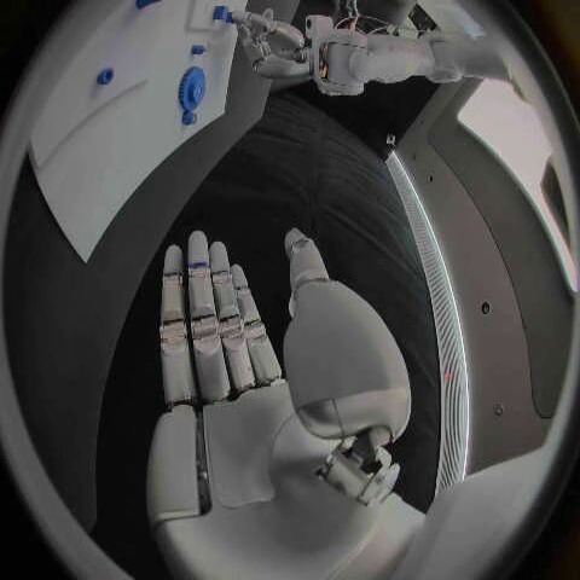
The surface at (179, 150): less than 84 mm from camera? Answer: Nope
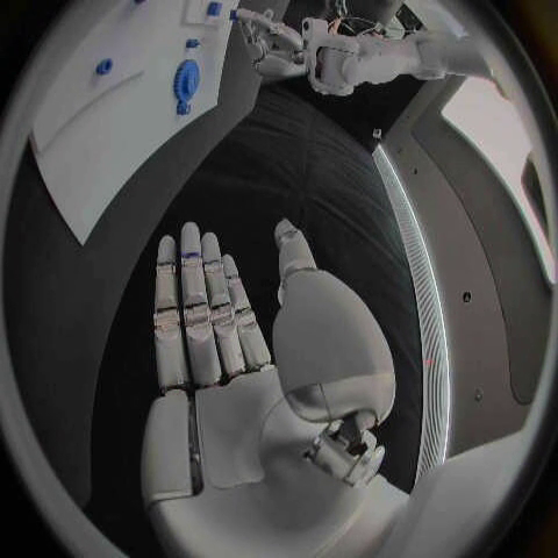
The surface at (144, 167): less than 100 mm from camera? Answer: Nope
